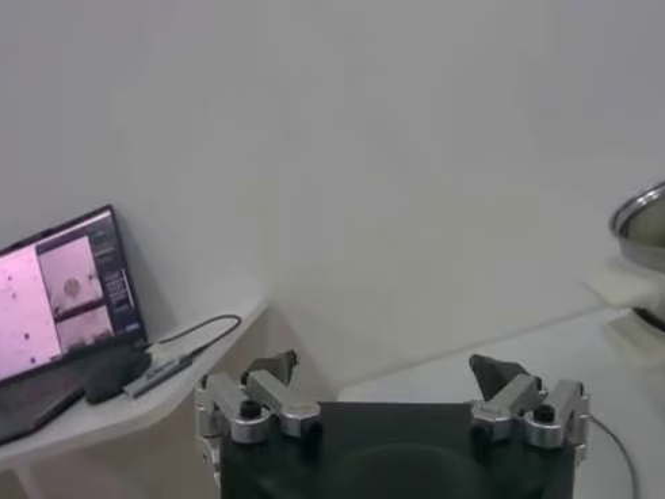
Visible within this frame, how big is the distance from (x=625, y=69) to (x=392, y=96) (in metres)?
0.340

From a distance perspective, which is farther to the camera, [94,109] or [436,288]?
[94,109]

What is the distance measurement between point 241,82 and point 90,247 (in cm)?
41.5

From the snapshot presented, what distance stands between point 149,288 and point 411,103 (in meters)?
0.584

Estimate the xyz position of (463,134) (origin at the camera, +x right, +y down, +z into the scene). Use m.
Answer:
(0.206, -0.178, 0.686)

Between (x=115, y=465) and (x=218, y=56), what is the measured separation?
828mm

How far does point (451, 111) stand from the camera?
2.245 ft

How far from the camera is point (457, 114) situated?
683mm

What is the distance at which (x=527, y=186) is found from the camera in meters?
0.678

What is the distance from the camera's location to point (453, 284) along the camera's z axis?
28.88 inches

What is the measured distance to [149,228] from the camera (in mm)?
847

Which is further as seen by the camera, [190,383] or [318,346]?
[318,346]

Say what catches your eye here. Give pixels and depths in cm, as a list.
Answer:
- laptop (49, 305): 86.9 cm

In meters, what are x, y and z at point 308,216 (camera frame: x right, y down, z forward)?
(-0.040, -0.056, 0.771)

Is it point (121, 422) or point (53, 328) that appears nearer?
point (121, 422)

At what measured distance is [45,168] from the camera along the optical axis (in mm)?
874

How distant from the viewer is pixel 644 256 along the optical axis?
328mm

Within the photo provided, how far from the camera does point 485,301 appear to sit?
726 millimetres
